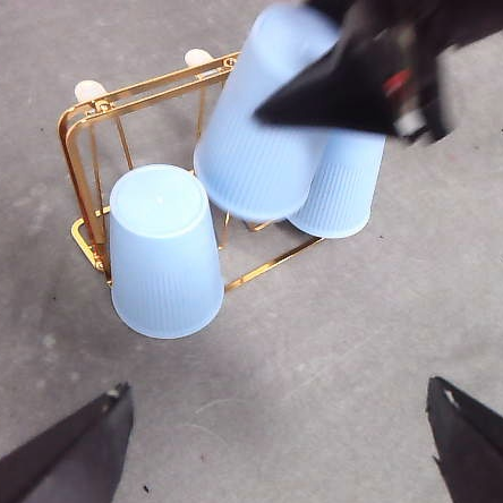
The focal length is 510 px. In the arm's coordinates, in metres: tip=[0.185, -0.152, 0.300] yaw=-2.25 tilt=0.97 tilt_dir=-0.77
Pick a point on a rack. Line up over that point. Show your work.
Rack: at (82, 126)
Where the gripper would land: below the image
Error right in the image ≈ -0.106 m
Error up in the image ≈ 0.197 m
Image right, in the arm's axes = (cos(yaw), sin(yaw)) = (cos(-2.25), sin(-2.25)) = (-0.628, -0.778)
Image up, in the arm's axes = (-sin(yaw), cos(yaw)) = (0.778, -0.628)
Move = error right * image right + error up * image up = -0.106 * (-0.628, -0.778) + 0.197 * (0.778, -0.628) = (0.220, -0.041) m
Target = tip + move = (0.185, -0.152) + (0.220, -0.041) = (0.405, -0.193) m
Length of the move = sqrt(0.220^2 + (-0.041)^2) = 0.224 m
Lined up before moving (within 0.02 m)? 0.224 >= 0.02, so no
